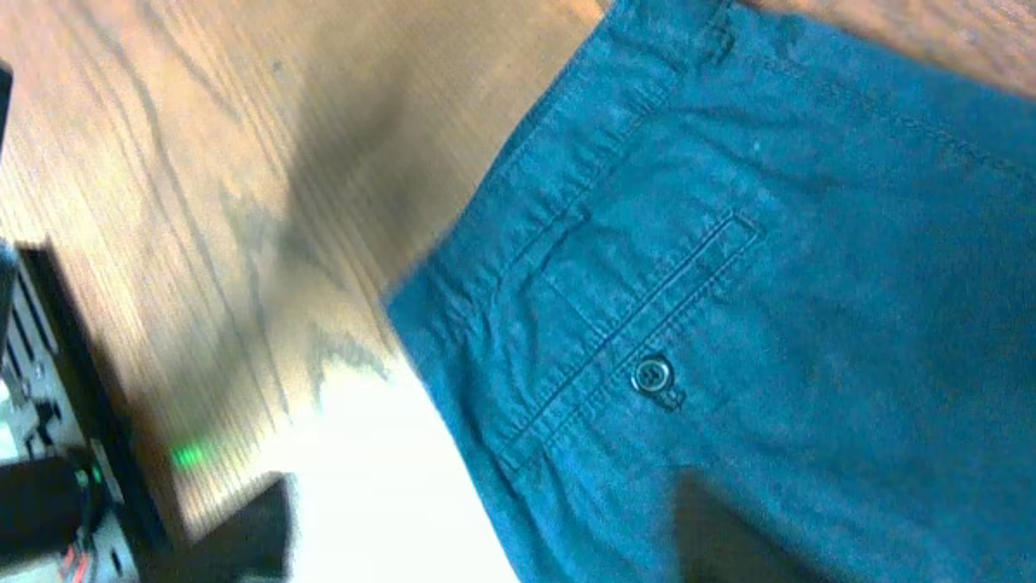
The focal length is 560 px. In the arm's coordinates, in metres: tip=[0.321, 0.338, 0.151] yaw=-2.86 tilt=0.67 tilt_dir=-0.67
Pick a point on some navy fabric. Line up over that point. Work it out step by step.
Navy fabric: at (749, 217)
Spot straight below the gripper: (630, 428)
Error right in the image ~ 0.047 m
Error up in the image ~ 0.083 m
Image right, in the arm's axes = (cos(yaw), sin(yaw)) = (cos(-2.86), sin(-2.86)) = (-0.961, -0.278)
Image up, in the arm's axes = (-sin(yaw), cos(yaw)) = (0.278, -0.961)
Move = error right * image right + error up * image up = 0.047 * (-0.961, -0.278) + 0.083 * (0.278, -0.961) = (-0.022, -0.093) m
New position = tip + move = (0.321, 0.338) + (-0.022, -0.093) = (0.299, 0.245) m
Distance to move = sqrt((-0.022)**2 + (-0.093)**2) = 0.096 m
Already lined up (within 0.02 m)? 0.096 >= 0.02, so no
